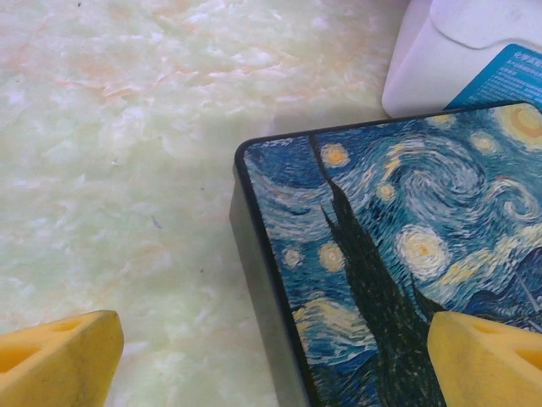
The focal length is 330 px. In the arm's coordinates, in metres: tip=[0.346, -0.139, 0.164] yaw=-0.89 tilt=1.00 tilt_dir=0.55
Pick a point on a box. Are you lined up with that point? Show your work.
Box: pixel (406, 254)
Spot straight below the gripper: (232, 345)
Gap right in the image: about 0.084 m
Gap up in the image: about 0.042 m
Image right, in the arm's axes = (cos(yaw), sin(yaw)) = (cos(-0.89), sin(-0.89)) = (0.629, -0.777)
Image up, in the arm's axes = (-sin(yaw), cos(yaw)) = (0.777, 0.629)
Move = gap right * image right + gap up * image up = 0.084 * (0.629, -0.777) + 0.042 * (0.777, 0.629) = (0.085, -0.039) m
Goal = tip + move = (0.346, -0.139) + (0.085, -0.039) = (0.431, -0.178) m
Length of the move = sqrt(0.085^2 + (-0.039)^2) = 0.094 m
Lined up (within 0.02 m)? 0.094 >= 0.02, so no
